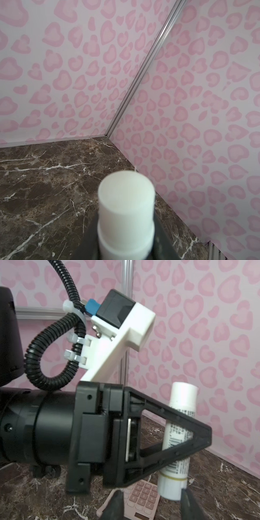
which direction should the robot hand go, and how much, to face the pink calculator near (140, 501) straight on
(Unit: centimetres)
Move the gripper 2.3cm left and 34.7cm down.
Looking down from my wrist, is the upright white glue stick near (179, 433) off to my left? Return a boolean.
false
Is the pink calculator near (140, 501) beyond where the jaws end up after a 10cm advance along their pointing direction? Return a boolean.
true
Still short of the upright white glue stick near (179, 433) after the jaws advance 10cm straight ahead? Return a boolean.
false
